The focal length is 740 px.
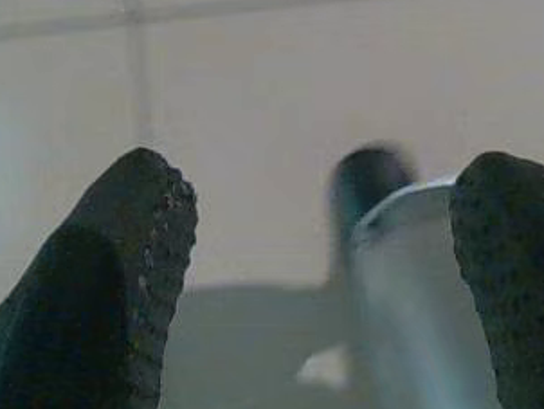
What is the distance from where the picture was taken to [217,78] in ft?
2.094

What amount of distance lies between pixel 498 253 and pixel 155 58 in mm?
592

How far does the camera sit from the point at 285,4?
62.9cm

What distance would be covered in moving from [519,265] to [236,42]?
0.578 m

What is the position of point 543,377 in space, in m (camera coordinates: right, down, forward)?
(0.028, 0.018, 0.077)

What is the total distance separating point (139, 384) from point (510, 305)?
0.042 meters

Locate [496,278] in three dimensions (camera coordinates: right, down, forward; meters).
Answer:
(0.027, 0.009, 0.089)

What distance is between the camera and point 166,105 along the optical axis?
64.4 centimetres

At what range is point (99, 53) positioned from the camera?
65.7 cm

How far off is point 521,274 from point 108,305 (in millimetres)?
44

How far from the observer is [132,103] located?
64.9 cm

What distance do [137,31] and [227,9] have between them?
85 millimetres

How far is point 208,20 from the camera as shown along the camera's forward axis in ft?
2.100

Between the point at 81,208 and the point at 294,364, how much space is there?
0.570m

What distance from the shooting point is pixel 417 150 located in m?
0.617

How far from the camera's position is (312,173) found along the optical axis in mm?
632

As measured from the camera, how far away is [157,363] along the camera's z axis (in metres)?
0.087

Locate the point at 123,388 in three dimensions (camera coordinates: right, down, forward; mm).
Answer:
(-15, 19, 77)

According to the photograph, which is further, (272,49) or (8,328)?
(272,49)
